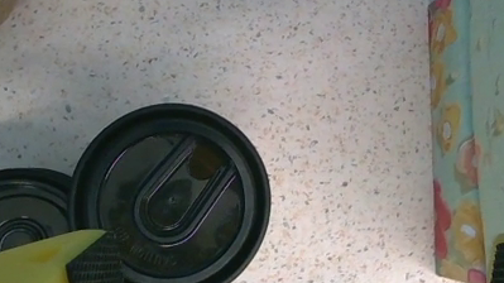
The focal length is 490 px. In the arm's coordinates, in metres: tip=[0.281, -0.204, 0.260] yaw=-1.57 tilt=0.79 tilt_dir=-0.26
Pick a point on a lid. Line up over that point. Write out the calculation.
Lid: at (172, 178)
Going straight down, the gripper lands at: (229, 235)
Error right in the image: about -0.026 m
Error up in the image: about 0.024 m
Image right, in the arm's axes = (cos(yaw), sin(yaw)) = (cos(-1.57), sin(-1.57)) = (0.001, -1.000)
Image up, in the arm's axes = (-sin(yaw), cos(yaw)) = (1.000, 0.001)
Move = error right * image right + error up * image up = -0.026 * (0.001, -1.000) + 0.024 * (1.000, 0.001) = (0.024, 0.026) m
Goal = tip + move = (0.281, -0.204) + (0.024, 0.026) = (0.305, -0.178) m
Length of the move = sqrt(0.024^2 + 0.026^2) = 0.035 m
Lined up before moving (within 0.02 m)? 0.035 >= 0.02, so no
